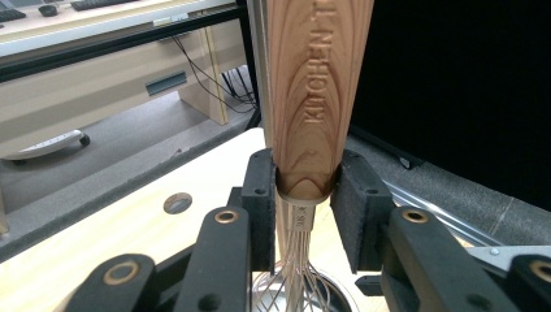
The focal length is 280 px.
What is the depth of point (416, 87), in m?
1.072
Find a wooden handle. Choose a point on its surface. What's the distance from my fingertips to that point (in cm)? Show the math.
Where the fingertips would meet: at (301, 172), depth ≈ 11.2 cm
Wooden handle: at (319, 29), depth ≈ 7.1 cm
Ahead = object depth - fingertip depth = 7.1 - 11.2 = -4.1 cm
Right of the fingertips ≈ 0.0 cm
Down from the fingertips ≈ -3.9 cm
Straight-line distance = sqrt(ahead^2 + right^2 + down^2) = sqrt((-4.1)^2 + 0.0^2 + (-3.9)^2) = 5.7 cm
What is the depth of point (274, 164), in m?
0.096
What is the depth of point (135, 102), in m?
1.346
